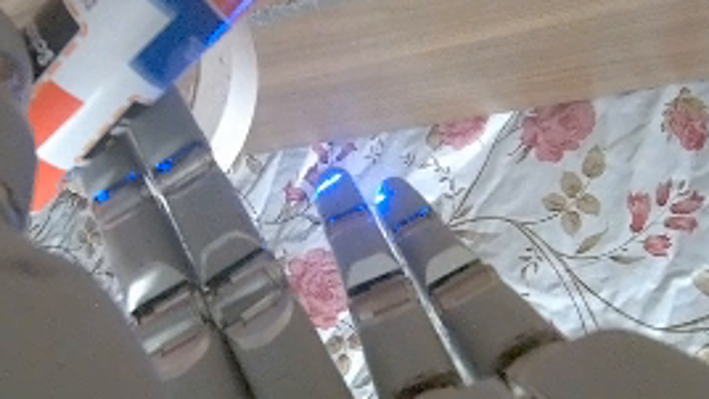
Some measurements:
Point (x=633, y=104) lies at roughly 0.520 m from the camera.
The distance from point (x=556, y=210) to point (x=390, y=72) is 0.188 m.
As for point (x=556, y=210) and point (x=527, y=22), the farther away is point (x=556, y=210).
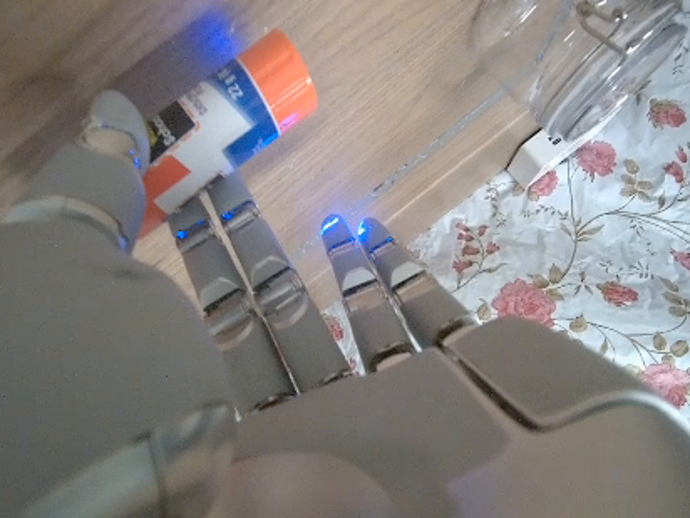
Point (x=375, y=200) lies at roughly 0.377 m from the camera.
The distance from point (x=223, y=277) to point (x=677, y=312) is 0.600 m.
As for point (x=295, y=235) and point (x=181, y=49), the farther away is point (x=295, y=235).
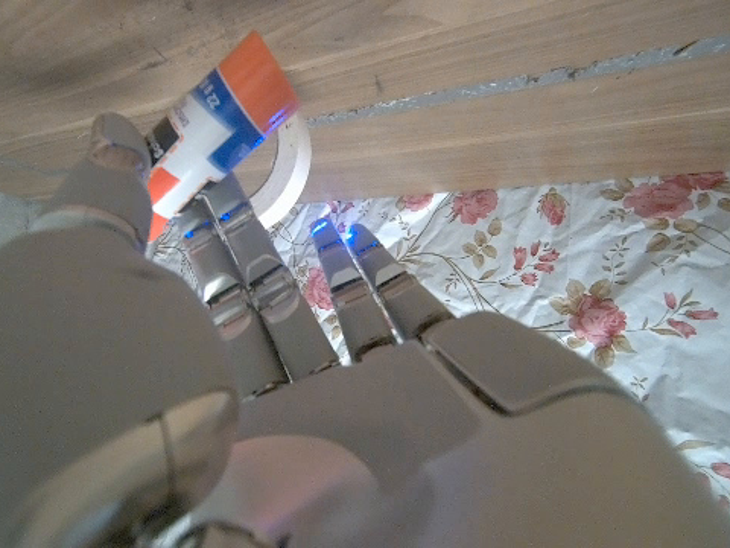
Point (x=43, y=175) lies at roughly 0.462 m from the camera.
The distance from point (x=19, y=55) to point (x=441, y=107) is 0.337 m.
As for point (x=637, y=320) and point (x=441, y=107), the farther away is point (x=637, y=320).
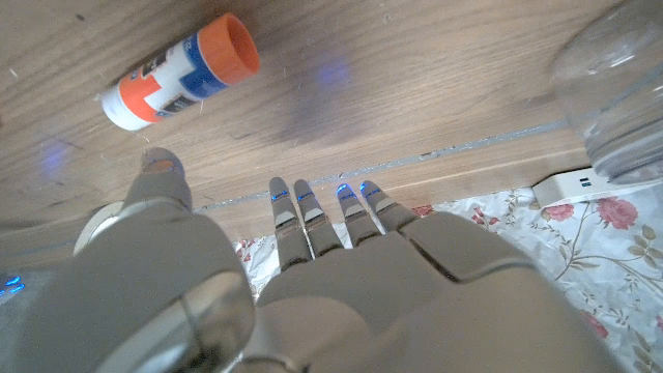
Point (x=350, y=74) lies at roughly 0.163 m from the camera.
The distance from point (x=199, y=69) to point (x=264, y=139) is 0.106 m.
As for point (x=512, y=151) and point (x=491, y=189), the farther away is point (x=491, y=189).
